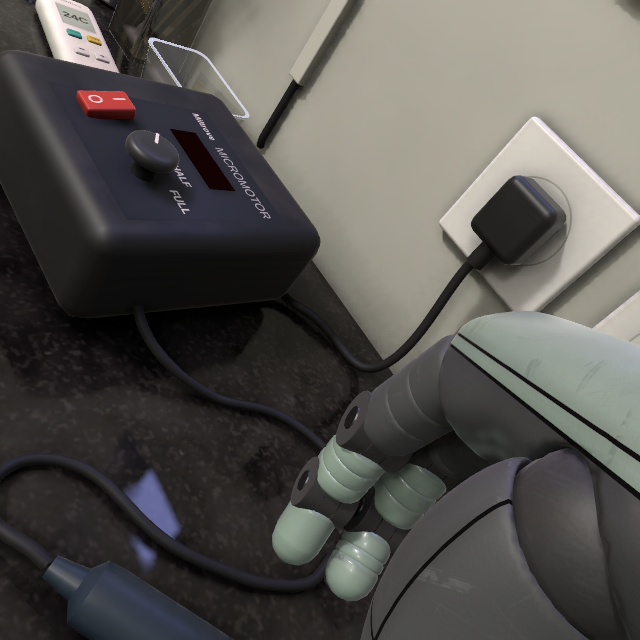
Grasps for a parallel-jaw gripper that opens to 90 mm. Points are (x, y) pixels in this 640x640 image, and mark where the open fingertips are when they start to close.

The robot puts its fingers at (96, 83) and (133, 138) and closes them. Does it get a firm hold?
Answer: Yes

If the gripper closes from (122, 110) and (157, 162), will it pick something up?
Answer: No

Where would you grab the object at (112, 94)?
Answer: [[90, 85], [119, 132]]

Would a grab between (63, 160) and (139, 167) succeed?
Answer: No

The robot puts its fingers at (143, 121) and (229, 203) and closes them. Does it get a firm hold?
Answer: No

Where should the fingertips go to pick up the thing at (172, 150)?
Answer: [[97, 143], [189, 191]]

